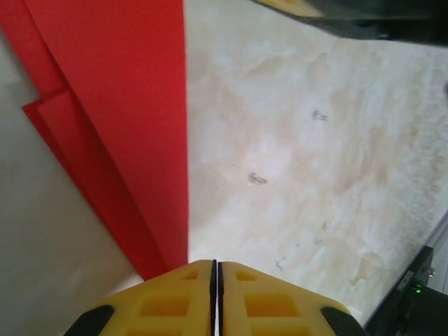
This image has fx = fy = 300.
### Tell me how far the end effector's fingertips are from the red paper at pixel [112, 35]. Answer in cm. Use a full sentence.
The red paper at pixel [112, 35] lies roughly 7 centimetres from the fingertips.

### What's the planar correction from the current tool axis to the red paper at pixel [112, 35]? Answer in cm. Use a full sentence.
The in-plane displacement from the gripper axis to the red paper at pixel [112, 35] amounts to 3 centimetres left and 7 centimetres up.

